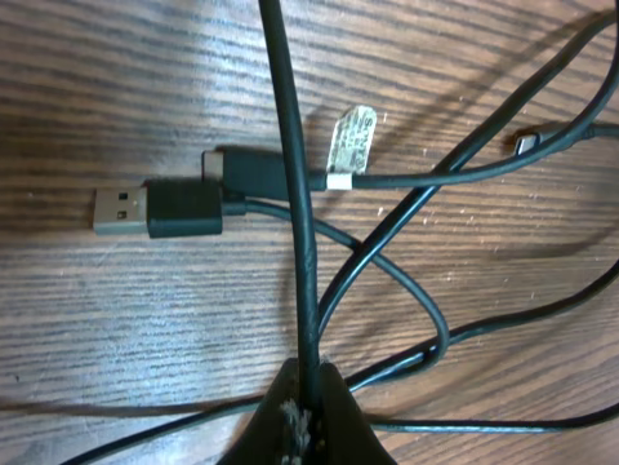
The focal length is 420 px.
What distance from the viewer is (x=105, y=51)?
0.322 feet

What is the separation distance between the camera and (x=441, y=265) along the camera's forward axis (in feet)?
0.530

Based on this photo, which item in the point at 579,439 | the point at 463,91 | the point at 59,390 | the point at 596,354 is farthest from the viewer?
the point at 579,439

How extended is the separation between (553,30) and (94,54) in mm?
150

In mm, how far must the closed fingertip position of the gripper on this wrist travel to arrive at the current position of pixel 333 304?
38

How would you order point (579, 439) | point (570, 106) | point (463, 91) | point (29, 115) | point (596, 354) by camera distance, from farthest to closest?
1. point (579, 439)
2. point (596, 354)
3. point (570, 106)
4. point (463, 91)
5. point (29, 115)

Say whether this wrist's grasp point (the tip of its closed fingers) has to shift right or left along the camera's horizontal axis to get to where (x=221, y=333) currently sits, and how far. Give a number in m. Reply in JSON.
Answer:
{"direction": "left", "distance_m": 0.028}

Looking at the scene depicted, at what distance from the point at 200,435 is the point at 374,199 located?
0.099m

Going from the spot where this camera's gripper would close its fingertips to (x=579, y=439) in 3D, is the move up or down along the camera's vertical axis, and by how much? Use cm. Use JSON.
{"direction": "down", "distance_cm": 9.4}

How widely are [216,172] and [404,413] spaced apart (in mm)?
133

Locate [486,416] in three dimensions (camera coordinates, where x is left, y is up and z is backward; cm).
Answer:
(-8.8, -9.1, -20.5)

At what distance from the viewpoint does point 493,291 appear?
0.178 m

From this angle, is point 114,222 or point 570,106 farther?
point 570,106

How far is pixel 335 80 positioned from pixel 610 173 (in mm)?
144

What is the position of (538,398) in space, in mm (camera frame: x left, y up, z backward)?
(-122, -88, -219)

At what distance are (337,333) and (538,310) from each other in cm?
10.6

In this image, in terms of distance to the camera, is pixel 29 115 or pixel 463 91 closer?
pixel 29 115

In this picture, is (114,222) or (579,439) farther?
(579,439)

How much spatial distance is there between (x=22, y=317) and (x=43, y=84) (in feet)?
0.193

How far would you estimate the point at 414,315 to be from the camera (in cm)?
16.4

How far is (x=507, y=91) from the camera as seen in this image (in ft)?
0.486

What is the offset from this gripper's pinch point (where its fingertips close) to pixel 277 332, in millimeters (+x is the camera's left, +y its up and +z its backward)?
(11, 0, -46)

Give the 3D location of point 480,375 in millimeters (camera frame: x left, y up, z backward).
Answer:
(-80, -66, -193)

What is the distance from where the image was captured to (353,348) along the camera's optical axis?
6.19 inches

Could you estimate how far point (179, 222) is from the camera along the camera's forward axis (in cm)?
10.3

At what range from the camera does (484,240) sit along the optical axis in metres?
0.166

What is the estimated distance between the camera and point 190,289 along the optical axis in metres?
0.125
